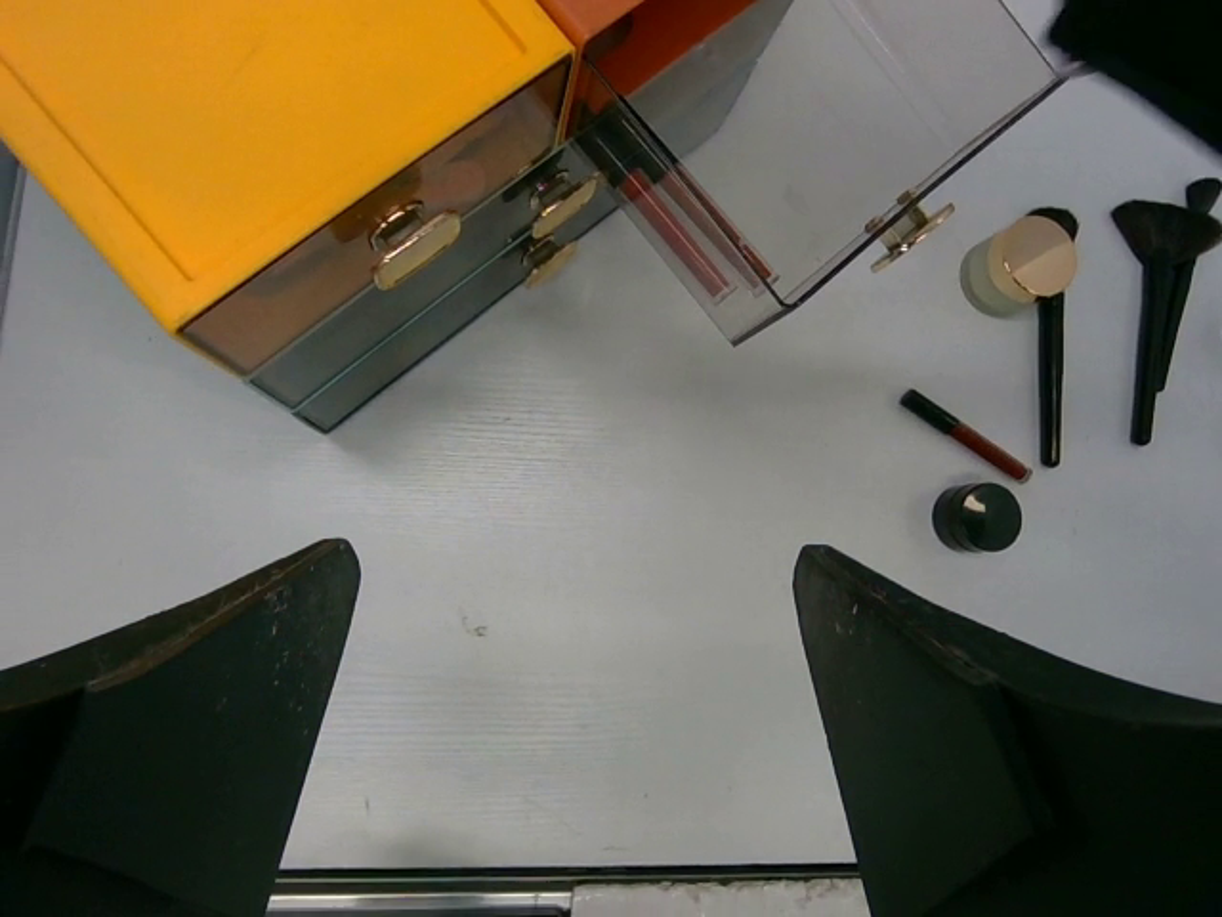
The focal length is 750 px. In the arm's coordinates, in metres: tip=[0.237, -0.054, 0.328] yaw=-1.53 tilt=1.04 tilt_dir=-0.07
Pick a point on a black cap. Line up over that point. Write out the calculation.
Black cap: at (978, 516)
Going straight down, the gripper lands at: (504, 570)
Error right in the image ~ 0.298 m
Error up in the image ~ 0.034 m
Image right, in the arm's axes = (cos(yaw), sin(yaw)) = (cos(-1.53), sin(-1.53)) = (0.041, -0.999)
Image up, in the arm's axes = (-sin(yaw), cos(yaw)) = (0.999, 0.041)
Move = error right * image right + error up * image up = 0.298 * (0.041, -0.999) + 0.034 * (0.999, 0.041) = (0.046, -0.296) m
Goal = tip + move = (0.237, -0.054) + (0.046, -0.296) = (0.283, -0.350) m
Length of the move = sqrt(0.046**2 + (-0.296)**2) = 0.300 m
Lined up already (within 0.02 m)? 0.300 >= 0.02, so no
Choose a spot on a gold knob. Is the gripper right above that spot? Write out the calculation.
Gold knob: at (409, 243)
Going straight down, the gripper lands at: (504, 570)
Error right in the image ~ -0.045 m
Error up in the image ~ 0.111 m
Image right, in the arm's axes = (cos(yaw), sin(yaw)) = (cos(-1.53), sin(-1.53)) = (0.041, -0.999)
Image up, in the arm's axes = (-sin(yaw), cos(yaw)) = (0.999, 0.041)
Move = error right * image right + error up * image up = -0.045 * (0.041, -0.999) + 0.111 * (0.999, 0.041) = (0.109, 0.050) m
Goal = tip + move = (0.237, -0.054) + (0.109, 0.050) = (0.346, -0.004) m
Length of the move = sqrt(0.109**2 + 0.050**2) = 0.120 m
Lined up (within 0.02 m)? 0.120 >= 0.02, so no
